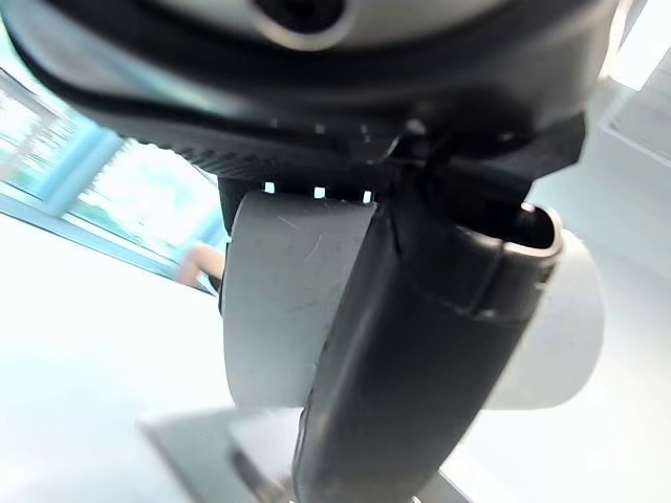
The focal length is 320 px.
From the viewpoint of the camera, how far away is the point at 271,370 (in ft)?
0.278

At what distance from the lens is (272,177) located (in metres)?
0.081

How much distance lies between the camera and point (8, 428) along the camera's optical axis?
10.6cm

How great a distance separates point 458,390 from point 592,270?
70 mm

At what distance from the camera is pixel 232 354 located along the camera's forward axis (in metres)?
0.085

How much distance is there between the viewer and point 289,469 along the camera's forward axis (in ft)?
0.642

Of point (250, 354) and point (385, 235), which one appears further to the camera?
point (250, 354)

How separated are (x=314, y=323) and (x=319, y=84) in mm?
57

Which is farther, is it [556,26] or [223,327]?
[223,327]

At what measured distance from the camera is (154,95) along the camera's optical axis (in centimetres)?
4.5

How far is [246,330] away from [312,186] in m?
0.044

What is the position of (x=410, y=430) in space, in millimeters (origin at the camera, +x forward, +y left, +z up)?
(65, -12, -34)

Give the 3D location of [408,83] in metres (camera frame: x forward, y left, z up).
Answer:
(0.044, -0.008, 0.025)

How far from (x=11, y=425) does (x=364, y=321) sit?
0.137m

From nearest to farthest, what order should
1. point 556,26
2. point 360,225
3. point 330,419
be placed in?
point 556,26
point 330,419
point 360,225

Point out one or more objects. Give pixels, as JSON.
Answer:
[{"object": "cup", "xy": [278, 304]}]

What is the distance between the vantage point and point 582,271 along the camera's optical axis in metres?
0.098

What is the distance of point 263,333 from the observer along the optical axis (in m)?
0.084
